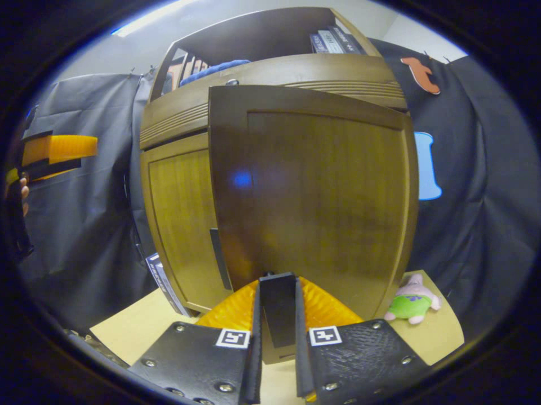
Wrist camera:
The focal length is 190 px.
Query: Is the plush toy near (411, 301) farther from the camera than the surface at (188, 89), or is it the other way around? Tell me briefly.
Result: Looks like the plush toy near (411, 301).
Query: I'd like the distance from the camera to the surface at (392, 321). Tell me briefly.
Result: 0.364 m or so.
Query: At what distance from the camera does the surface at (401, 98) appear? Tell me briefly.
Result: The camera is 0.186 m from the surface at (401, 98).
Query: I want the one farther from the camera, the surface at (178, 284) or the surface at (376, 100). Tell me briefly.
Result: The surface at (178, 284) is deeper.
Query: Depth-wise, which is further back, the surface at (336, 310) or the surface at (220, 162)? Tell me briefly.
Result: It would be the surface at (220, 162).
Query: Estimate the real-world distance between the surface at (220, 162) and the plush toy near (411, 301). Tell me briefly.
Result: It comes to 0.678 m.
